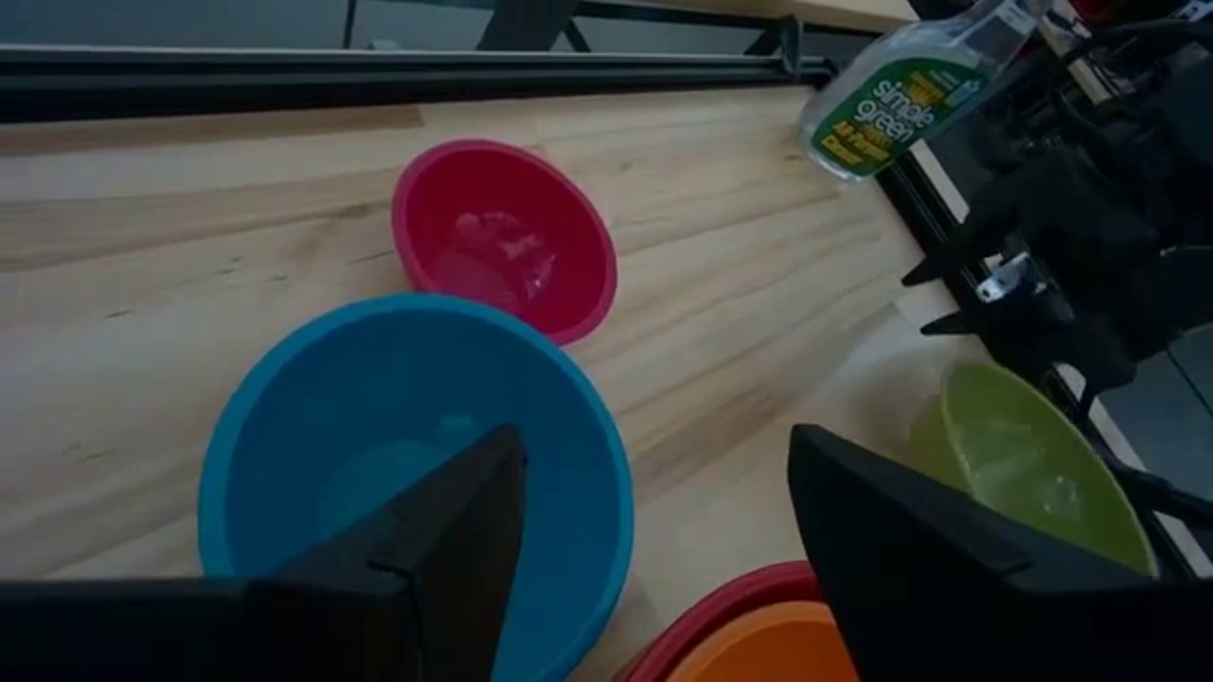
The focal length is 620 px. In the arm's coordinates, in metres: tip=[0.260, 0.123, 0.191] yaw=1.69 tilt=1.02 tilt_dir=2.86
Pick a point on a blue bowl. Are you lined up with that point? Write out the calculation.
Blue bowl: at (410, 370)
Going straight down, the gripper lands at: (379, 605)
Offset right in the image: about -0.015 m (measured in the arm's xy plane; from this camera angle, the point appears right of the landing spot)
Offset up in the image: about 0.086 m
Image right, in the arm's axes = (cos(yaw), sin(yaw)) = (cos(1.69), sin(1.69)) = (-0.119, 0.993)
Image up, in the arm's axes = (-sin(yaw), cos(yaw)) = (-0.993, -0.119)
Move = offset right * image right + offset up * image up = -0.015 * (-0.119, 0.993) + 0.086 * (-0.993, -0.119) = (-0.084, -0.025) m
Target = tip + move = (0.260, 0.123) + (-0.084, -0.025) = (0.176, 0.098) m
Distance to move = sqrt((-0.084)^2 + (-0.025)^2) = 0.088 m
Lined up (within 0.02 m)? 0.088 >= 0.02, so no
